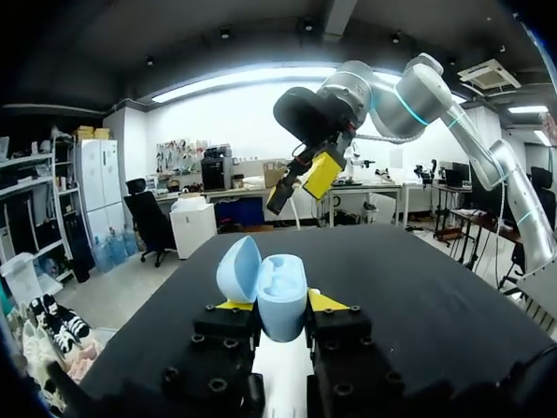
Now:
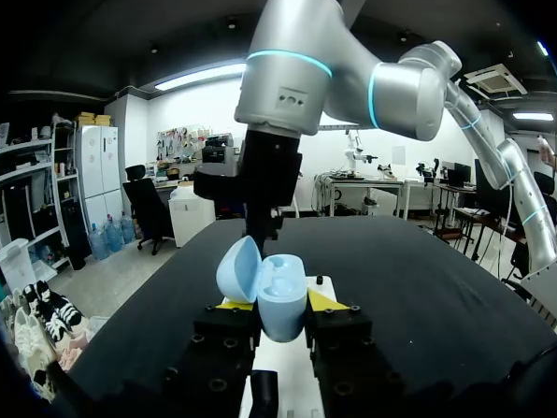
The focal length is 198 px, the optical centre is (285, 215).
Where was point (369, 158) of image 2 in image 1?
[367, 163]
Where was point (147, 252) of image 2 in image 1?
[150, 264]
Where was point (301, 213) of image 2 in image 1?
[301, 221]
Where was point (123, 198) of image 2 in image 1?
[125, 211]
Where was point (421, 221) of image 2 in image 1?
[421, 222]
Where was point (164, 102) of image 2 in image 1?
[162, 114]
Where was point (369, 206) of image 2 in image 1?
[369, 210]
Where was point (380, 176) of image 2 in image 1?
[378, 180]
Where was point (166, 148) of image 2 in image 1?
[166, 160]
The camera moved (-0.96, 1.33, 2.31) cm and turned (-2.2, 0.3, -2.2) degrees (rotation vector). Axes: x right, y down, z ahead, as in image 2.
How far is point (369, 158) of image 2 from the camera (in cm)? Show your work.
Same point in image 1: (367, 163)
Lens distortion: too large to triangulate
Estimated depth ≈ 245.6 cm
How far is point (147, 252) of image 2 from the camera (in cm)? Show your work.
Same point in image 1: (150, 264)
Lens distortion: too large to triangulate
Estimated depth ≈ 202.8 cm
